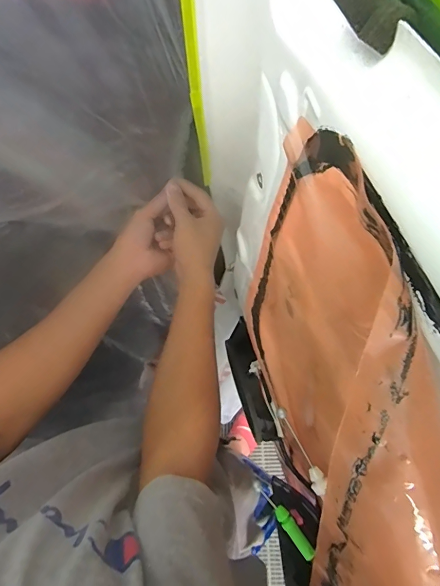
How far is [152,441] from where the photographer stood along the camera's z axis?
0.412 metres

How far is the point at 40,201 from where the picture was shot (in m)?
0.392

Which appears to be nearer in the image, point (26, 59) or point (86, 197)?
point (26, 59)

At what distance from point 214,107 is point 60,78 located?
157 millimetres

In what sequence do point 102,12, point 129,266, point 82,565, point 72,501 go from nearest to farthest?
point 82,565 → point 102,12 → point 72,501 → point 129,266

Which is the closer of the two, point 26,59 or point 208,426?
point 26,59

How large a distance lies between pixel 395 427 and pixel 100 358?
505 mm

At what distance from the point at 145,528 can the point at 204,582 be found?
0.210ft

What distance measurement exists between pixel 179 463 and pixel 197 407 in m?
0.060

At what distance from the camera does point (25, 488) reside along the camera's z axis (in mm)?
330

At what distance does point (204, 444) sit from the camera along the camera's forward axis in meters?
0.409

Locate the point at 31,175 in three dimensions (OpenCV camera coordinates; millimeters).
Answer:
(-182, -114, 360)

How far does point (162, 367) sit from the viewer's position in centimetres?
44.8

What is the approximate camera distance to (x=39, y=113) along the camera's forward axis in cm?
32.3

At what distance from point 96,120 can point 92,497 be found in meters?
0.357

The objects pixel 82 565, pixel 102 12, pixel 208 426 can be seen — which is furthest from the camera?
pixel 208 426

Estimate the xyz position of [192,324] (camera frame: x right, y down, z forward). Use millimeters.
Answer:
(-34, 39, 459)

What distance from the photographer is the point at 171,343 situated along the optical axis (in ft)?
1.502

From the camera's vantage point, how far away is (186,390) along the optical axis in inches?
16.86

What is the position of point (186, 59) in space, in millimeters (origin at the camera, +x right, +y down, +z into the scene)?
(-30, -211, 335)

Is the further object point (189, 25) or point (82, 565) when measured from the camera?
point (189, 25)

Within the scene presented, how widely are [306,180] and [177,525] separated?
283mm

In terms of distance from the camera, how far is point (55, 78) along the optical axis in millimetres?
313
